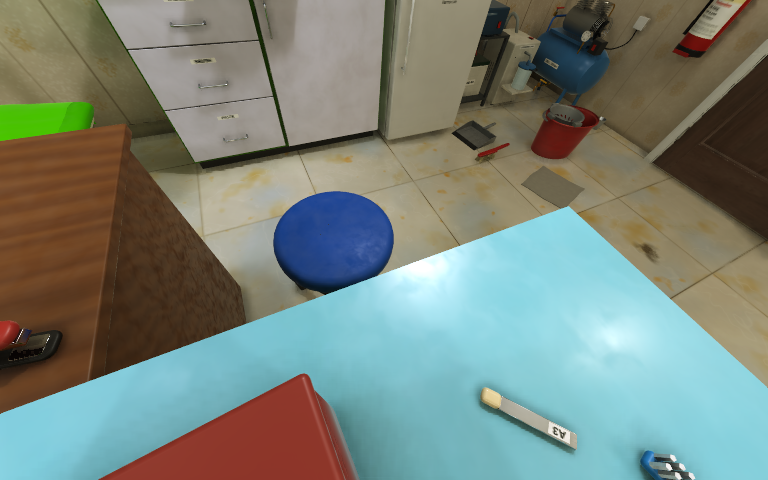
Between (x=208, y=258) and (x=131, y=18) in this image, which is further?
(x=131, y=18)

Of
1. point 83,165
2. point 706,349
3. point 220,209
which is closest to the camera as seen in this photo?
point 706,349

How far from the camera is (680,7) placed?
1.730m

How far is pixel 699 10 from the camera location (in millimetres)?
1665

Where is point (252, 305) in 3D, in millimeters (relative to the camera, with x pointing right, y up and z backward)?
(-568, -283, -1164)

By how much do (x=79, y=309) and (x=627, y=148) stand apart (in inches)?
118.79

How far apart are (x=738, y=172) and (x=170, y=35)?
3.112 m

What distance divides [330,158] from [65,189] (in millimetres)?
1376

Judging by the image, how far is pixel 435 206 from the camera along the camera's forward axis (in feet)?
5.217

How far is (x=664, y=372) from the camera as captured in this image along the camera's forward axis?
18.5 cm

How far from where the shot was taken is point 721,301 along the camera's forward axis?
1351 mm

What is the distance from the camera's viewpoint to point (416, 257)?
137.1 centimetres

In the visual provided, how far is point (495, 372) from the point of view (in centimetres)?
17.7

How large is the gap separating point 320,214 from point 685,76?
2.630m

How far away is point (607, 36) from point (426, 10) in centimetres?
177.7

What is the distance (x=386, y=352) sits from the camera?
17.9cm

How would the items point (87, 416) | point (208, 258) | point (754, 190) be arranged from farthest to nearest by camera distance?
point (754, 190), point (208, 258), point (87, 416)

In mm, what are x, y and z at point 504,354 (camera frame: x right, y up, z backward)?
(82, -78, -184)

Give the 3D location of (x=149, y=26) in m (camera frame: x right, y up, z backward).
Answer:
(-0.912, 0.830, -1.047)

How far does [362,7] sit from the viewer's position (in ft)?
4.219

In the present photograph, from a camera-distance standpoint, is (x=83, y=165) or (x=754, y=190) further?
(x=754, y=190)

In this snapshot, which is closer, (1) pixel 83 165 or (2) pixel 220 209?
(1) pixel 83 165

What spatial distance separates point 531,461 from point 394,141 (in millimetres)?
1971
